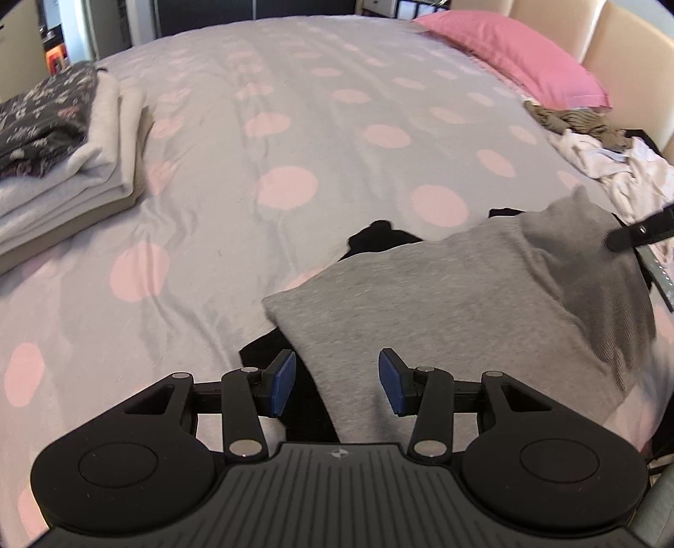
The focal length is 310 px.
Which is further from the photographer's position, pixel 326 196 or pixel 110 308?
pixel 326 196

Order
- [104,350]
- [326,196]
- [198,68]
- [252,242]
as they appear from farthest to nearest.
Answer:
1. [198,68]
2. [326,196]
3. [252,242]
4. [104,350]

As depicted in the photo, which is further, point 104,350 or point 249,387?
point 104,350

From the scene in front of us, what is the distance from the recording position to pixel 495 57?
29.82 inches

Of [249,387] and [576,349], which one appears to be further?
[576,349]

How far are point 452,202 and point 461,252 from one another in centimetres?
10.2

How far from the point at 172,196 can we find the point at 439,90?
58.7 cm

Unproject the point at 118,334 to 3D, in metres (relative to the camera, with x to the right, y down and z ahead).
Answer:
(-0.192, 0.048, 0.217)

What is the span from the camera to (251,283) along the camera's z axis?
0.852 ft

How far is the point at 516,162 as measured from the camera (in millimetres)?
435

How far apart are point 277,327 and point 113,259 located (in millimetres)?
192

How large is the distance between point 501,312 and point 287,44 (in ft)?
2.902

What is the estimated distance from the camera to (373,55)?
68.5 centimetres

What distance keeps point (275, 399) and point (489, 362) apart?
0.178m

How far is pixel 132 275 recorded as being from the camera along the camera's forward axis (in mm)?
249

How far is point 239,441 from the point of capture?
0.198 feet

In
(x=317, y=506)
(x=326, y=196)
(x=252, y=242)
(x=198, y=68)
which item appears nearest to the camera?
(x=317, y=506)

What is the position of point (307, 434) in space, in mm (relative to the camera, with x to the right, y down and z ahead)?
(-21, 102, 186)

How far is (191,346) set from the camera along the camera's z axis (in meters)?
0.222

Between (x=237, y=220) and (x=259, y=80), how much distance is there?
40.6 cm

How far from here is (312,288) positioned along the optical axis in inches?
9.82

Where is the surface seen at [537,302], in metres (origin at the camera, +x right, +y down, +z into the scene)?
(0.184, 0.022, 0.249)

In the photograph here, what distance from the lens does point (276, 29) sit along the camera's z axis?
33.27 inches
